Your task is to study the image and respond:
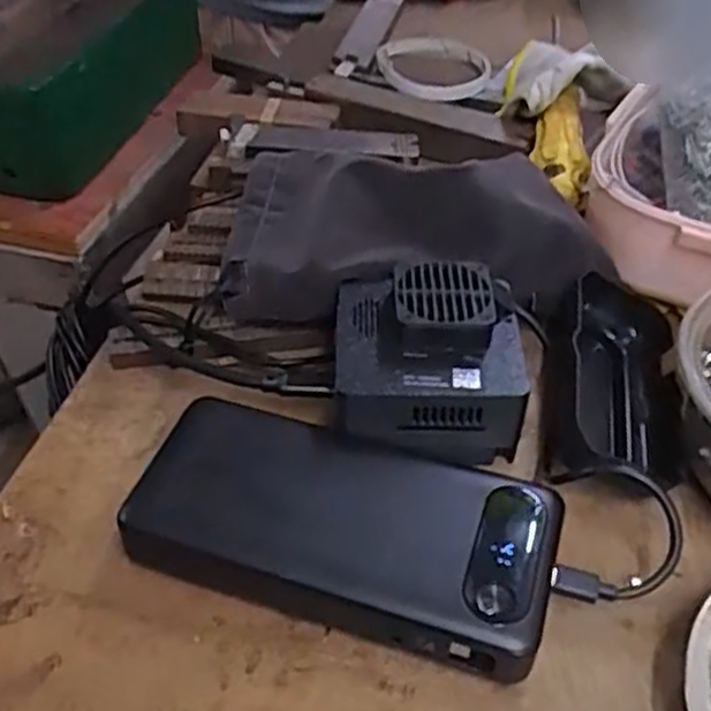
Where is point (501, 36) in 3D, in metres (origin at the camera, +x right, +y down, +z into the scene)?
(0.118, -0.259, 0.677)

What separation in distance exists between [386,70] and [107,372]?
0.289 m

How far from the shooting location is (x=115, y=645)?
11.56 inches

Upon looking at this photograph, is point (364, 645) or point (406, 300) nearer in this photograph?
point (364, 645)

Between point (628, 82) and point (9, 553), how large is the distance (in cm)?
40.2

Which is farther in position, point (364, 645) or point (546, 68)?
point (546, 68)

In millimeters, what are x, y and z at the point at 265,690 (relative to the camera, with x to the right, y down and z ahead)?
(-30, 113, 282)

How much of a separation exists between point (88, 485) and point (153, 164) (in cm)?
29.7

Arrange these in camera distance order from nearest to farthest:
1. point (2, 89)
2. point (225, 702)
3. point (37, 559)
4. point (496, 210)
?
point (225, 702) < point (37, 559) < point (496, 210) < point (2, 89)

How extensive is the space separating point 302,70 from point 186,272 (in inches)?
7.56

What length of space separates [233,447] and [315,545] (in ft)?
0.183

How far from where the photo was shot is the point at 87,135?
0.552 meters

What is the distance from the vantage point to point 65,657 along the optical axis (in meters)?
0.289

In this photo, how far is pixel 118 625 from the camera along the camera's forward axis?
0.981ft

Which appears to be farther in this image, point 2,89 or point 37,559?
point 2,89

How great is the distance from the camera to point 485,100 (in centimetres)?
53.7

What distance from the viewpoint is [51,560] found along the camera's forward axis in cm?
31.6

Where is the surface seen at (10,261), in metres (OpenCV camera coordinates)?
(-0.228, -0.063, 0.545)

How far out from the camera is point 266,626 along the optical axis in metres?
0.299

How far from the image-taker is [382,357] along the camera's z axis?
33.8cm

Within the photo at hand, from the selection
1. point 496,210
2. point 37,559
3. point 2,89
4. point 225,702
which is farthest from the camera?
point 2,89

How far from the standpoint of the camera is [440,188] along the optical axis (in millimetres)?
374

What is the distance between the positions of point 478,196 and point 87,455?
20.5 centimetres
